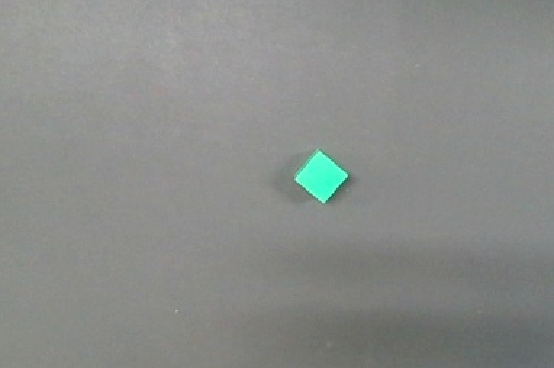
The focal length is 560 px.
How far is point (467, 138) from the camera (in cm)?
54.2
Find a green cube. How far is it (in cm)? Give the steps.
Position in the image: (321, 176)
Endpoints: (304, 163), (336, 189)
Size in the image = sqrt((336 - 304)**2 + (189 - 163)**2) = 41 px
Physical size ~ 3.8 cm
Depth = focal length * physical size / size in the image = 560 * 3.8 / 41 = 51.9 cm
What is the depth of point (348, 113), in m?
0.539
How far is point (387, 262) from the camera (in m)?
0.561
